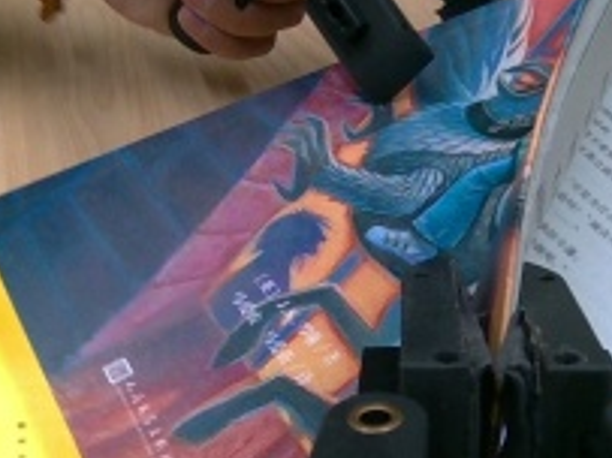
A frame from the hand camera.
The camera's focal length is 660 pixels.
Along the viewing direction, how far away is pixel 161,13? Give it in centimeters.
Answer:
Maybe 29.9 cm.
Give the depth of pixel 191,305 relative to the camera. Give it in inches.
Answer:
Roughly 6.7 in from the viewpoint.
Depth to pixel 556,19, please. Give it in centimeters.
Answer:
The camera is 20.0 cm from pixel 556,19.
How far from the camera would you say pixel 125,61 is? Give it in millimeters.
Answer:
About 354 mm.
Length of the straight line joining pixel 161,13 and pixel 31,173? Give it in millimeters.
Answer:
86 mm or so.
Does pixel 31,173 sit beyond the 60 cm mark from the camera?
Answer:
no
